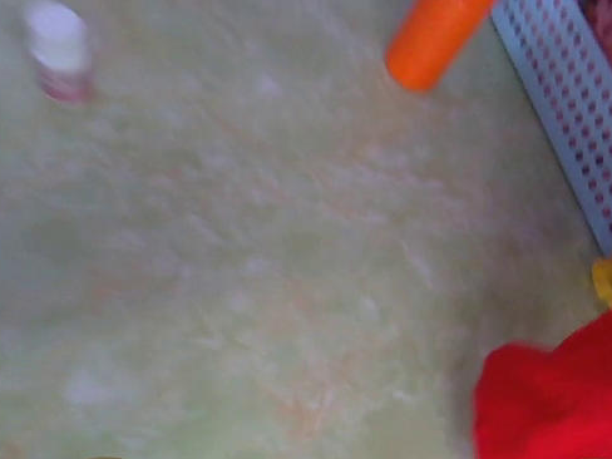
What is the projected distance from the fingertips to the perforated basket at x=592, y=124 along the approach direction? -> 38.3 cm
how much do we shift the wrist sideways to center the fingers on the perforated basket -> right by 21.0 cm
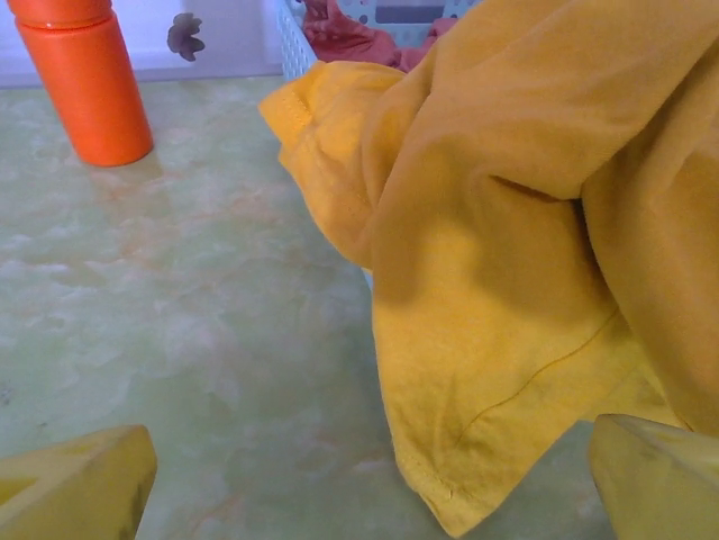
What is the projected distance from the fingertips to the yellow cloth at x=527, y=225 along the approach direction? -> 4.1 cm
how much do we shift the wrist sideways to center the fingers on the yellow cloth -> right by 4.2 cm
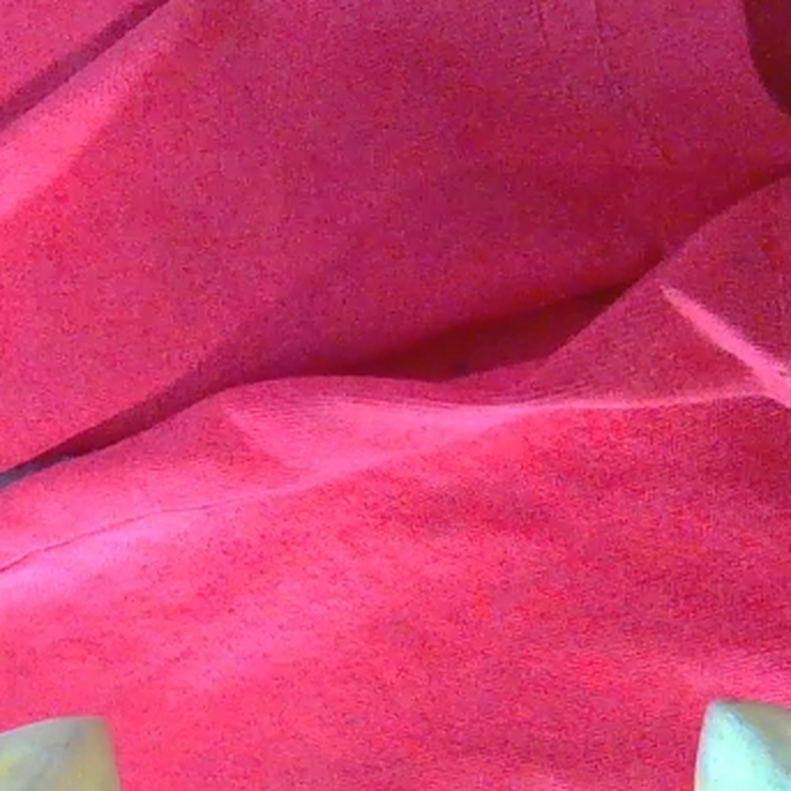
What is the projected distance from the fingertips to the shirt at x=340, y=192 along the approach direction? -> 6.6 cm
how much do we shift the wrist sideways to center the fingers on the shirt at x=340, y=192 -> left by 0.9 cm
